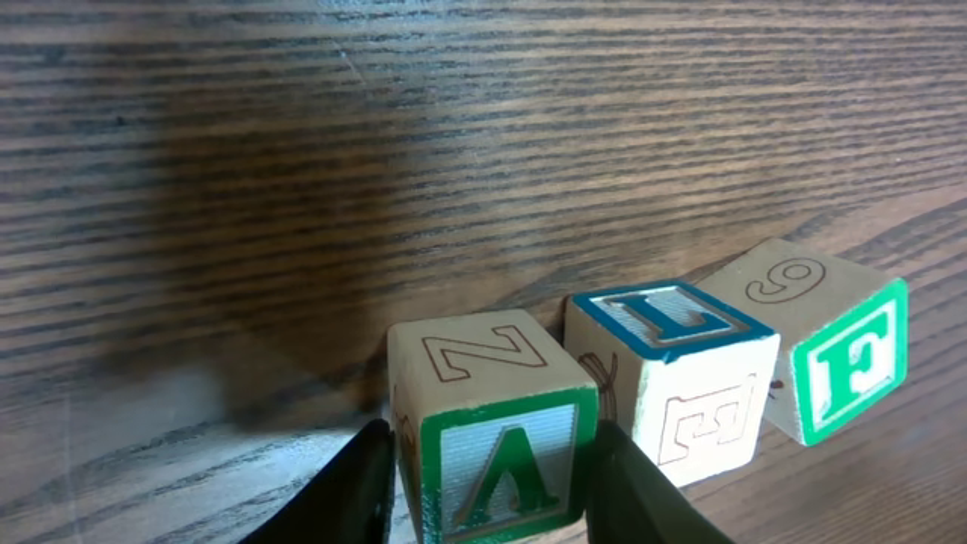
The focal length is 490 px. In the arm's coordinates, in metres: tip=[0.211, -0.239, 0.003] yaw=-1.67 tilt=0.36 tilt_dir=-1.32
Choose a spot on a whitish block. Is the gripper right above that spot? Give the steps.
Whitish block: at (824, 299)
Spot straight below the gripper: (480, 447)
Offset right in the picture ≈ 0.071 m
Offset up in the picture ≈ 0.026 m
Picture right, in the arm's axes = (cos(yaw), sin(yaw)) = (cos(-1.67), sin(-1.67)) = (-0.099, -0.995)
Picture up, in the arm's axes = (-sin(yaw), cos(yaw)) = (0.995, -0.099)
Move = offset right × picture right + offset up × picture up = 0.071 × (-0.099, -0.995) + 0.026 × (0.995, -0.099) = (0.019, -0.073) m
New position = tip + move = (0.211, -0.239) + (0.019, -0.073) = (0.230, -0.312) m
Length of the move = √(0.019² + (-0.073)²) = 0.075 m
Lined up (within 0.02 m)? 0.075 ≥ 0.02, so no
